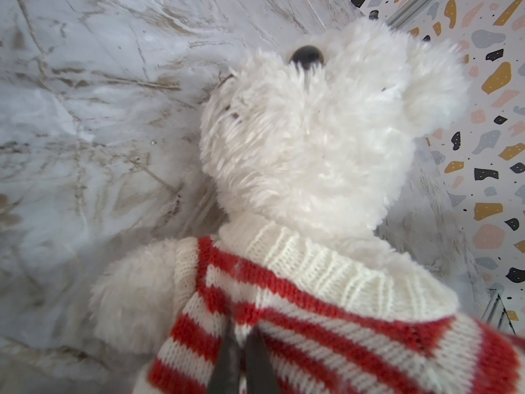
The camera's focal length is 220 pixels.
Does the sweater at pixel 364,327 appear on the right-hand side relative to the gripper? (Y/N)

Y

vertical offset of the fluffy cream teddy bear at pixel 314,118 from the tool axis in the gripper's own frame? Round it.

up 8 centimeters

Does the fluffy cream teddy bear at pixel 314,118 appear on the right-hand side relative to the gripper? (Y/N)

Y

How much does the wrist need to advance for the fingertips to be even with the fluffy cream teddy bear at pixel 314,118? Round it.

roughly 4 centimeters

